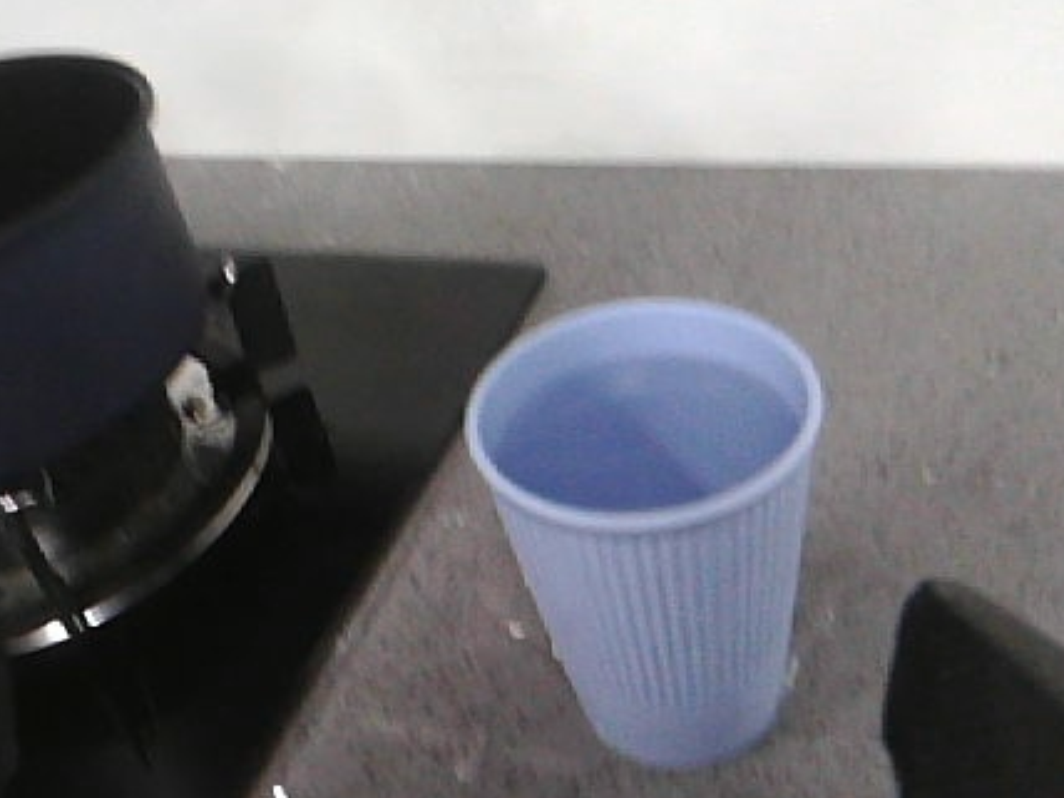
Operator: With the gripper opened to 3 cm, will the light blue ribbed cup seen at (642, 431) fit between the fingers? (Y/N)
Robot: N
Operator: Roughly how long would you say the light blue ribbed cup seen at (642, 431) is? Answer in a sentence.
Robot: It measures roughly 11.9 cm.
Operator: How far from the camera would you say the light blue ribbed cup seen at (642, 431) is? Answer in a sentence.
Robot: Its depth is about 33.1 cm.
